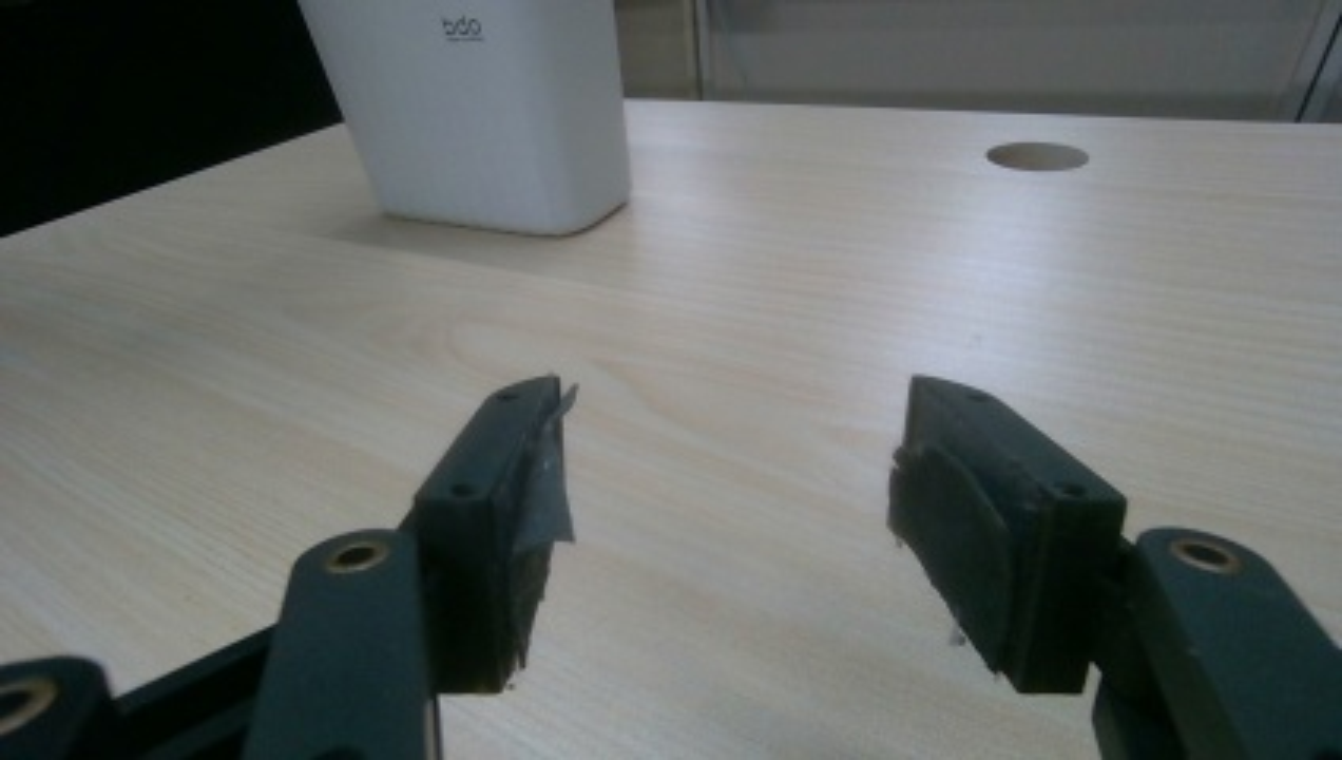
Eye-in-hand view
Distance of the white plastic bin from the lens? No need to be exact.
It's 297 millimeters away.

